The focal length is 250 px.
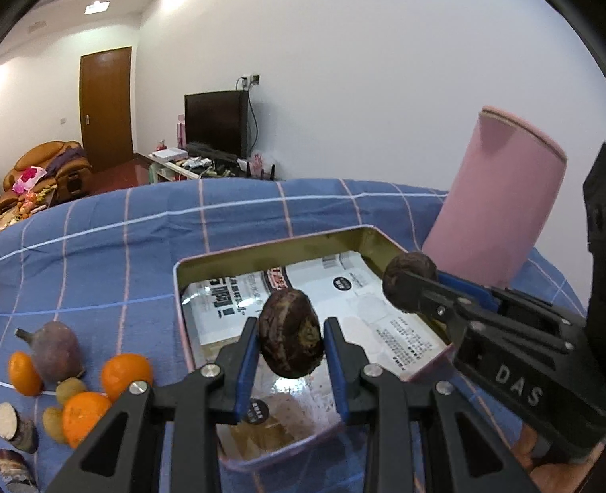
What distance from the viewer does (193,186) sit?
0.251m

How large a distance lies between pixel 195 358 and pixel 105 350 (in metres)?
0.083

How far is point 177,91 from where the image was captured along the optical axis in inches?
74.65

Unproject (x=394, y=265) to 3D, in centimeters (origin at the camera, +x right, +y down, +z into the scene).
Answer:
(5.8, 1.1, 14.6)

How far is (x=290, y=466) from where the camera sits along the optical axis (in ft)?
0.328

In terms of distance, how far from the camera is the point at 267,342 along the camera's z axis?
99mm

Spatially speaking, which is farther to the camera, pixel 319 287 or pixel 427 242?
pixel 427 242

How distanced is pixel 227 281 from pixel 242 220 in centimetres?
7.2

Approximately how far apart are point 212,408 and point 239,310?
0.449 feet

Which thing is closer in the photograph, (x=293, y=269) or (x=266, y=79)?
(x=293, y=269)

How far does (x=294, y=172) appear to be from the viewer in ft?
4.555

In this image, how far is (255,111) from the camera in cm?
138.4

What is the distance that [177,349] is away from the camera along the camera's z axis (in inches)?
6.14

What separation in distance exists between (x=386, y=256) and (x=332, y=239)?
0.061m

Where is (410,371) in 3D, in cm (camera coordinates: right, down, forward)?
(8.7, 9.8, 16.2)

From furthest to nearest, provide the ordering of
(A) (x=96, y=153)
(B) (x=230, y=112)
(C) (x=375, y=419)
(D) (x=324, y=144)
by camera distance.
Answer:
(A) (x=96, y=153)
(B) (x=230, y=112)
(D) (x=324, y=144)
(C) (x=375, y=419)

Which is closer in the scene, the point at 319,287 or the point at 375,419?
the point at 375,419

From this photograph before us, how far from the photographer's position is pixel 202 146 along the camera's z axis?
1641 millimetres

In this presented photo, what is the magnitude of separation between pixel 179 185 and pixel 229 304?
0.154 meters

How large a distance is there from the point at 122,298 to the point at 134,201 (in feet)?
0.363

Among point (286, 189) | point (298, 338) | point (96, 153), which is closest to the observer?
point (298, 338)

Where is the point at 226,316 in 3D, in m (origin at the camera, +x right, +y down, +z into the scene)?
(-0.063, 0.057, 0.188)

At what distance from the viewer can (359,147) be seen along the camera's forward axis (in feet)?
3.555
